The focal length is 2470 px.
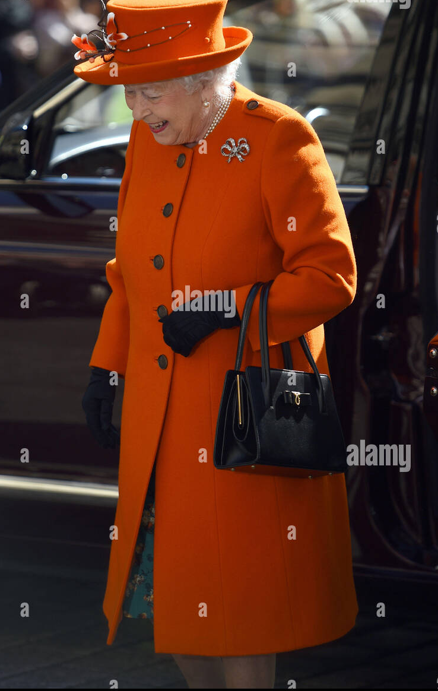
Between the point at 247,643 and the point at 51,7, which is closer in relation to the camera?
the point at 247,643

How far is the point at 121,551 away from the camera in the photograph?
5017mm

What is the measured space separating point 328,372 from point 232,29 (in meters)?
0.75

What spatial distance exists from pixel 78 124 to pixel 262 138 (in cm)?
274

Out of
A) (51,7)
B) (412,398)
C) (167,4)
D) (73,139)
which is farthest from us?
(51,7)

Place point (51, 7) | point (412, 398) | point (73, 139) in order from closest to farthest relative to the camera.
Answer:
point (412, 398), point (73, 139), point (51, 7)

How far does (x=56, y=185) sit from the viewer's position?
667 cm

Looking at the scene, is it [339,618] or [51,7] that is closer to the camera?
[339,618]

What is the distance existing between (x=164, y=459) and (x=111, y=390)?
0.51 m

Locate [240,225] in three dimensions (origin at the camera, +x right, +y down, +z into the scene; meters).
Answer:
(0.04, -0.23, 4.66)

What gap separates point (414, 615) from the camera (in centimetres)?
629

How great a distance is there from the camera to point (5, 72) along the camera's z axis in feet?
42.1

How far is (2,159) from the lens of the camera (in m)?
6.74

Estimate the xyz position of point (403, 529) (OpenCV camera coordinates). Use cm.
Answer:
(46, 46, 612)

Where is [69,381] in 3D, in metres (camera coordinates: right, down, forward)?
(-0.39, 0.09, 6.52)

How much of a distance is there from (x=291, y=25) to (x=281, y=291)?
4.11 metres

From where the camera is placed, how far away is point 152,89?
4.61 m

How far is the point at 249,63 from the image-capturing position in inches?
361

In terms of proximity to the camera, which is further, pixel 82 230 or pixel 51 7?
pixel 51 7

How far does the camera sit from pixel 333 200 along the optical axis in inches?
181

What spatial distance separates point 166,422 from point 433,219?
4.62ft

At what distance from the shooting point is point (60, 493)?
6617mm

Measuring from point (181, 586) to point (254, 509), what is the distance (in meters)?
0.21
